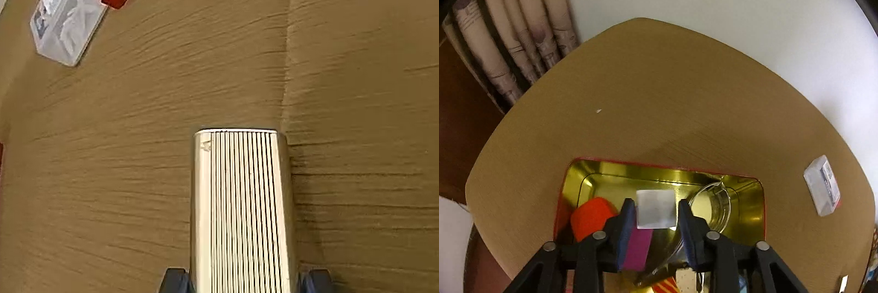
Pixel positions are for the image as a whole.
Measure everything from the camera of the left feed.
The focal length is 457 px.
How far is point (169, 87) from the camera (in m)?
0.229
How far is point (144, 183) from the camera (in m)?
0.223
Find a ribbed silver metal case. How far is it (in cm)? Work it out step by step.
Location: (242, 264)
Endpoints: (190, 276), (298, 276)
Size in the image = 298 - 190 = 108 px
True size ≈ 2.8 cm
Depth = focal length × true size / size in the image = 457 × 2.8 / 108 = 11.8 cm
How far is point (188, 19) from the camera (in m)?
0.233
